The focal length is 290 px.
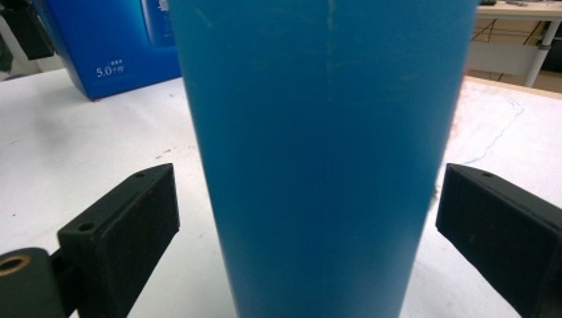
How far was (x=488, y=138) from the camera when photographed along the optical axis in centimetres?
24.3

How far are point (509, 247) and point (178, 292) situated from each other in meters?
0.135

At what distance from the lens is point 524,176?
7.80 inches

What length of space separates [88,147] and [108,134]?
25 mm

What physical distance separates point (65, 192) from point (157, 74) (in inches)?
9.46

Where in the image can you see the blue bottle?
[325, 151]

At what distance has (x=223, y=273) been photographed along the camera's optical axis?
0.148m

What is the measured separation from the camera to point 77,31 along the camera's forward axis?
0.325 metres

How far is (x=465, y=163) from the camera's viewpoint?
0.214m

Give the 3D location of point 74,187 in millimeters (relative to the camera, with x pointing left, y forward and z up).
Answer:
(154, 215, -22)

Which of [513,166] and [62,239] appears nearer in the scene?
[62,239]

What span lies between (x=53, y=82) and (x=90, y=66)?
162 millimetres

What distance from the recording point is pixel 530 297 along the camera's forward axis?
0.210 feet

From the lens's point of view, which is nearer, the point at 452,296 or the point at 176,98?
the point at 452,296

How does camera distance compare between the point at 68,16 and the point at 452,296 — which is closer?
the point at 452,296

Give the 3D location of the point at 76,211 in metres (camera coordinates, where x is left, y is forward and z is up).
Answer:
(0.137, 0.192, -0.036)

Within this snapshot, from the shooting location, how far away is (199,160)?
9.28 inches

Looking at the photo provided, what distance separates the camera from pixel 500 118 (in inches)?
10.67
